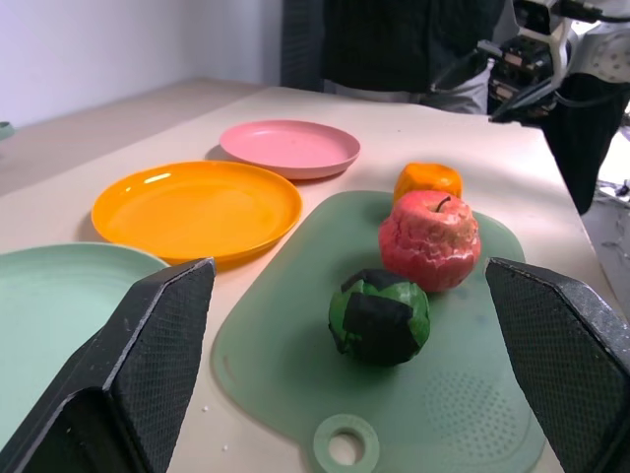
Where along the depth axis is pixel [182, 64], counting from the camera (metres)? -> 0.897
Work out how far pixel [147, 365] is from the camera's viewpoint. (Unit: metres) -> 0.065
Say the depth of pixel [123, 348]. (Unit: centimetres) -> 6.0
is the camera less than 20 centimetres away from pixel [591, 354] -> yes
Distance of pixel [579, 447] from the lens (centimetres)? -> 6.6
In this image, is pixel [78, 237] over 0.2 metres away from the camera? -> yes
